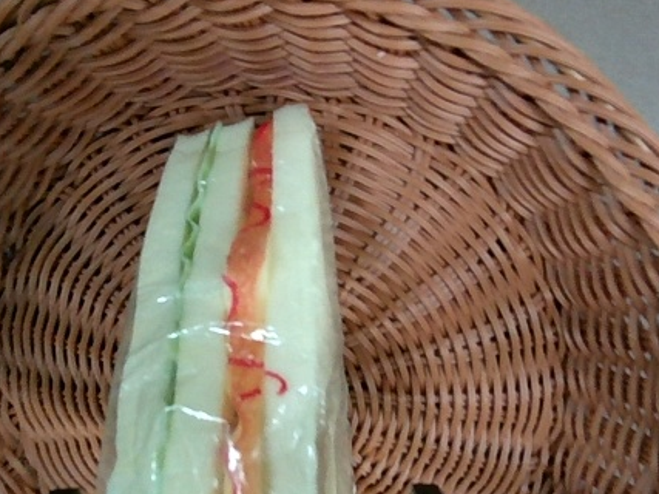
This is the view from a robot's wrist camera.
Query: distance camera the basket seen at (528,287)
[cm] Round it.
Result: Close to 21cm.
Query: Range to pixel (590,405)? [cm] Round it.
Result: It's about 21cm away.
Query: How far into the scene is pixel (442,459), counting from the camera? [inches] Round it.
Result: That's 9in.
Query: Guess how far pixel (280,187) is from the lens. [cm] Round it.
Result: I'd say 17cm.
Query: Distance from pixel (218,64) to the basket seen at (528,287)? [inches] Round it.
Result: Around 5in.
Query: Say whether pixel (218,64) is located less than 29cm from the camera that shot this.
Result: Yes.
